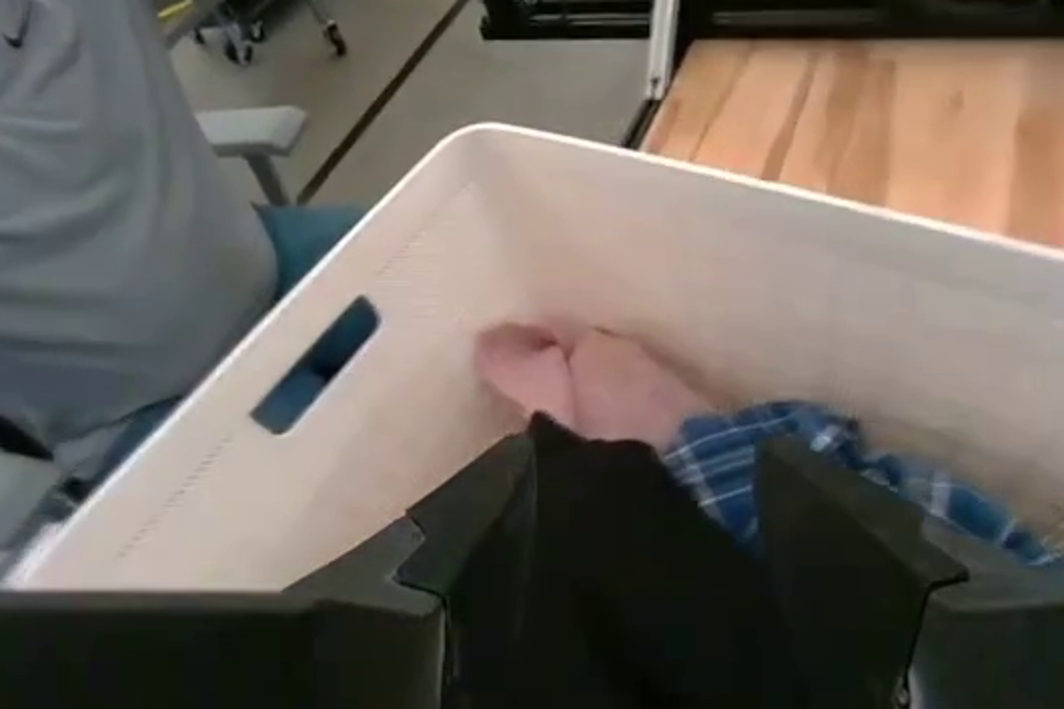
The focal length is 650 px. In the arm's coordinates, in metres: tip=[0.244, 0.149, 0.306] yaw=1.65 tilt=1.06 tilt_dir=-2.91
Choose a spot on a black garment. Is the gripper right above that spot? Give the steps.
Black garment: pixel (610, 559)
Where the gripper would land: (717, 669)
Error right in the picture ≈ -0.032 m
Error up in the picture ≈ 0.035 m
Picture right, in the arm's axes = (cos(yaw), sin(yaw)) = (cos(1.65), sin(1.65)) = (-0.079, 0.997)
Picture up, in the arm's axes = (-sin(yaw), cos(yaw)) = (-0.997, -0.079)
Move = error right * picture right + error up * picture up = -0.032 * (-0.079, 0.997) + 0.035 * (-0.997, -0.079) = (-0.032, -0.035) m
Goal = tip + move = (0.244, 0.149) + (-0.032, -0.035) = (0.212, 0.114) m
Length of the move = sqrt((-0.032)^2 + (-0.035)^2) = 0.047 m
Lined up (within 0.02 m)? 0.047 >= 0.02, so no
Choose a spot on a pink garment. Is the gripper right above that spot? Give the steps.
Pink garment: pixel (590, 379)
Where the gripper would land: (717, 669)
Error right in the picture ≈ -0.057 m
Error up in the picture ≈ 0.173 m
Picture right, in the arm's axes = (cos(yaw), sin(yaw)) = (cos(1.65), sin(1.65)) = (-0.079, 0.997)
Picture up, in the arm's axes = (-sin(yaw), cos(yaw)) = (-0.997, -0.079)
Move = error right * picture right + error up * picture up = -0.057 * (-0.079, 0.997) + 0.173 * (-0.997, -0.079) = (-0.168, -0.070) m
Goal = tip + move = (0.244, 0.149) + (-0.168, -0.070) = (0.076, 0.079) m
Length of the move = sqrt((-0.168)^2 + (-0.070)^2) = 0.182 m
Lined up (within 0.02 m)? 0.182 >= 0.02, so no
